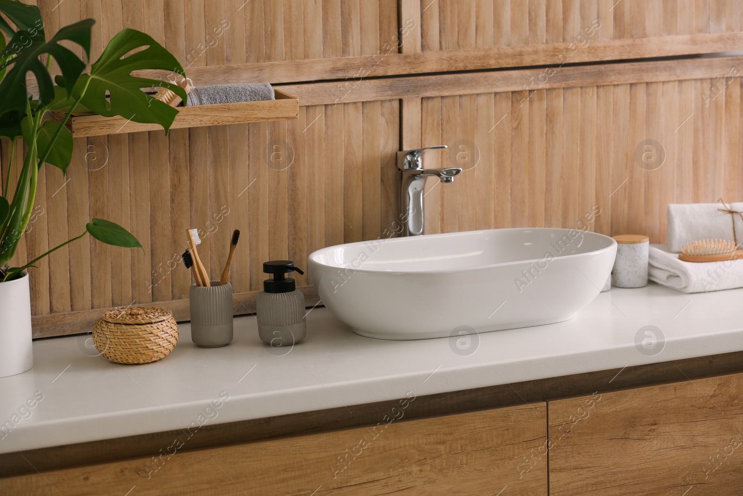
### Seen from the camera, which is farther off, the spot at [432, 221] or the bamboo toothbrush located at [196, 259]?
The spot at [432, 221].

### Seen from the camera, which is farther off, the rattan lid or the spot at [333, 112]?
The spot at [333, 112].

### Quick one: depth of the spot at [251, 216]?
About 1.88 m.

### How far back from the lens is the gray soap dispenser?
About 1.69 m.

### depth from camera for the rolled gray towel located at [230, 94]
About 1.72 m.

